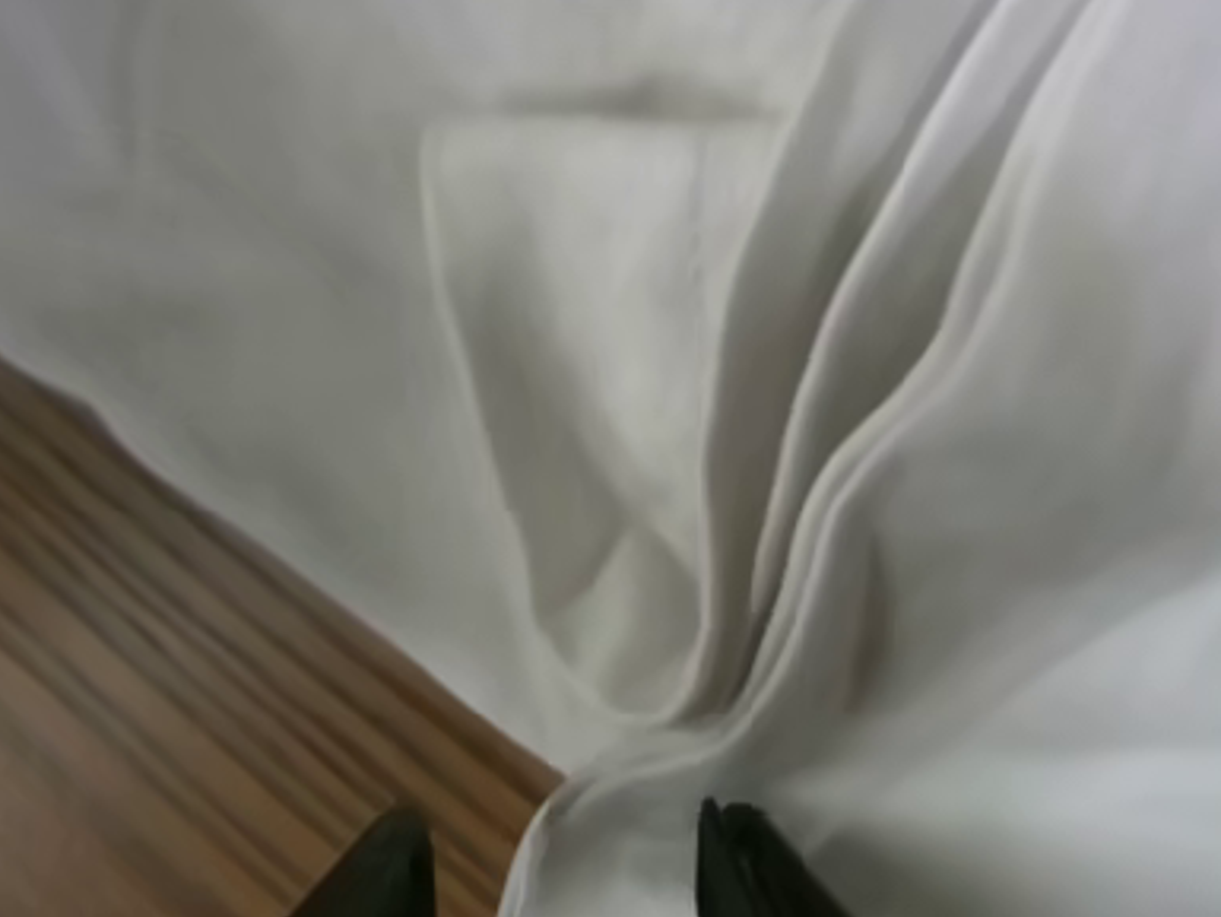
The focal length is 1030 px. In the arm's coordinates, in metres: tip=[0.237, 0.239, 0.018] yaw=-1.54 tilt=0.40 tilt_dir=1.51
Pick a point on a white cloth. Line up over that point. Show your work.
White cloth: pixel (870, 318)
Where the gripper would land: (668, 712)
Offset right in the image ≈ 0.017 m
Offset up in the image ≈ 0.045 m
Image right, in the arm's axes = (cos(yaw), sin(yaw)) = (cos(-1.54), sin(-1.54)) = (0.031, -1.000)
Image up, in the arm's axes = (-sin(yaw), cos(yaw)) = (1.000, 0.031)
Move = offset right · image right + offset up · image up = 0.017 · (0.031, -1.000) + 0.045 · (1.000, 0.031) = (0.046, -0.016) m
Goal = tip + move = (0.237, 0.239) + (0.046, -0.016) = (0.283, 0.223) m
Distance to move = √(0.046² + (-0.016)²) = 0.049 m
Lined up before moving (within 0.02 m)? 0.049 ≥ 0.02, so no
